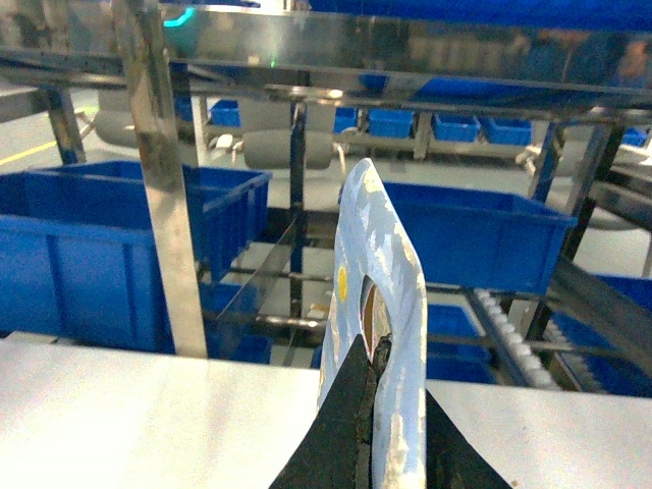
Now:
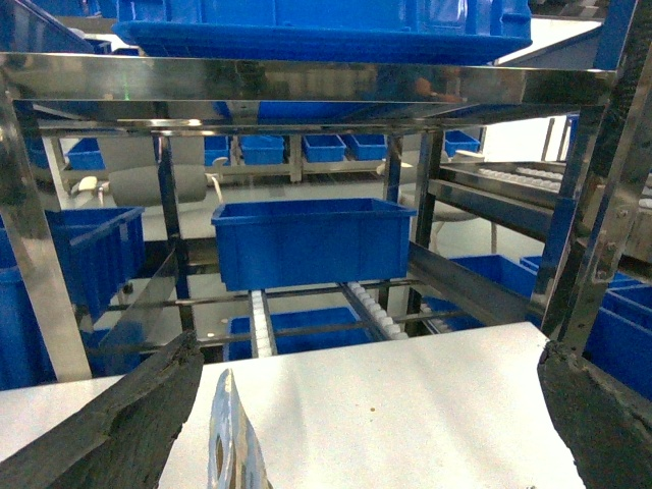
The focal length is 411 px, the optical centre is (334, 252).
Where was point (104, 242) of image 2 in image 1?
[233, 208]
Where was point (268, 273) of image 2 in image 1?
hidden
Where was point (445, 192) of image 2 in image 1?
[610, 198]
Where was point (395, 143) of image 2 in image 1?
[556, 133]
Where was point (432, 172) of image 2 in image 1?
[599, 173]
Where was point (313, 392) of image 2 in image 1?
hidden
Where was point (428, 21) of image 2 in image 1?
out of view
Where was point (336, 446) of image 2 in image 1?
out of view
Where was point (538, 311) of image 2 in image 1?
out of view
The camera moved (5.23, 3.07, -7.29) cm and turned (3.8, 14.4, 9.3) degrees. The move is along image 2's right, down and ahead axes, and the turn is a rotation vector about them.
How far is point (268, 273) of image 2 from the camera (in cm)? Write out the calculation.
Match in image 1: hidden, so can't triangulate
Estimated depth ≈ 91.1 cm
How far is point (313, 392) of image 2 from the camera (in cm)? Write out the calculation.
Match in image 1: hidden, so can't triangulate
Estimated depth ≈ 47.4 cm
